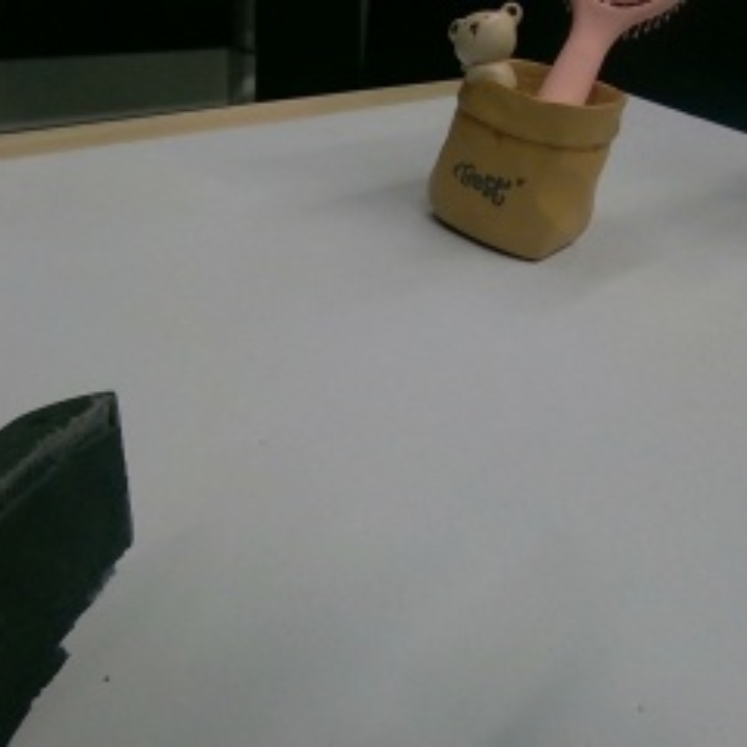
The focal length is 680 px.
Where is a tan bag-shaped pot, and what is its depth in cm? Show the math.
Pixel: (524, 147)
Edge pixels: (495, 246), (541, 100)
Size in the image = √((541 - 495)² + (246 - 100)²) = 153 px
Real size ≈ 6.9 cm
Distance = focal length × real size / size in the image = 680 × 6.9 / 153 = 30.7 cm
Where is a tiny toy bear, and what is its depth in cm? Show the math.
Pixel: (483, 38)
Edge pixels: (448, 39), (513, 45)
Size in the image = √((513 - 448)² + (45 - 39)²) = 65 px
Real size ≈ 2.9 cm
Distance = focal length × real size / size in the image = 680 × 2.9 / 65 = 30.3 cm
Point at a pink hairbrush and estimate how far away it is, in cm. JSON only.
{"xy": [589, 38], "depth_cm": 32.9}
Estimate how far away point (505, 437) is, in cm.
22.3
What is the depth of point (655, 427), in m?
0.24
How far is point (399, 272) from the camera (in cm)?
30.8
